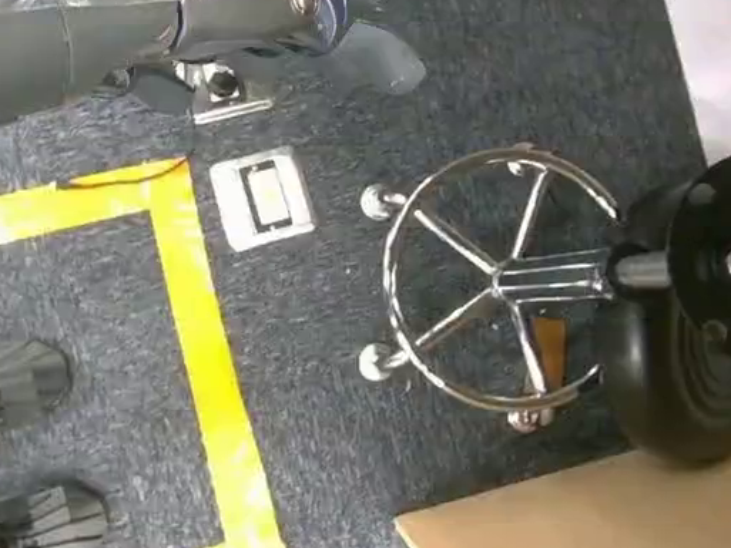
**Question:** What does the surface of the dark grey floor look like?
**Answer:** Speckled and streaky

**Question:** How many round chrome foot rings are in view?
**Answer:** One

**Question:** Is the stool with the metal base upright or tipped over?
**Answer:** Upright

**Question:** Between the chrome-based stool at (x=525, y=291) and pixel (x=485, y=469), which is further from where the shot was taken?
**Answer:** pixel (x=485, y=469)

